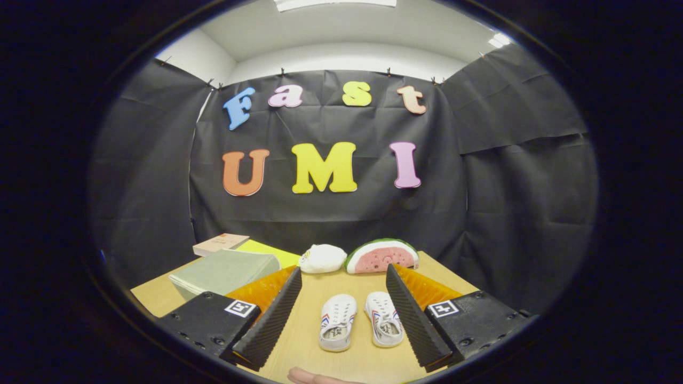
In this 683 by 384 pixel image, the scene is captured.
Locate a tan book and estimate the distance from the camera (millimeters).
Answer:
(220, 243), 514 millimeters

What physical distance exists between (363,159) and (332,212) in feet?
1.18

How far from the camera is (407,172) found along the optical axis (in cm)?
89.1

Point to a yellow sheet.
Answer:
(267,250)

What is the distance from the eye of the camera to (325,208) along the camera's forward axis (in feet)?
2.89

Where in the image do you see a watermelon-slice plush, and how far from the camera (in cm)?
[381, 256], 57.8 cm

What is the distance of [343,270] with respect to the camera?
603 millimetres

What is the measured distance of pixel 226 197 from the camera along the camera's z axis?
2.640ft

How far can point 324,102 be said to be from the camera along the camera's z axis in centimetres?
85.9

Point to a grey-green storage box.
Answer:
(227,270)

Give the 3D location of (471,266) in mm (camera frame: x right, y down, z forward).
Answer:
(823, 525, 806)

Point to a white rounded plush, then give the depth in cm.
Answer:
(322, 258), 57.5 cm

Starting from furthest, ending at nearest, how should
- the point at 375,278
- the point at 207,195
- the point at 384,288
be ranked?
the point at 207,195, the point at 375,278, the point at 384,288

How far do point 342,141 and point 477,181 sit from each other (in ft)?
2.78

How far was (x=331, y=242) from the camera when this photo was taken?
880mm

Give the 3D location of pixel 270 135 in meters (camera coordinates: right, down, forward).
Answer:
(-0.428, -0.399, 0.848)

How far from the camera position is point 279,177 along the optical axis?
0.86m

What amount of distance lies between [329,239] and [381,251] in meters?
0.37

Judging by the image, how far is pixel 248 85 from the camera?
806 mm

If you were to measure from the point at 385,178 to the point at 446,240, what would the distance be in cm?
58.7

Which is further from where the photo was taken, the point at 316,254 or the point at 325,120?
the point at 325,120
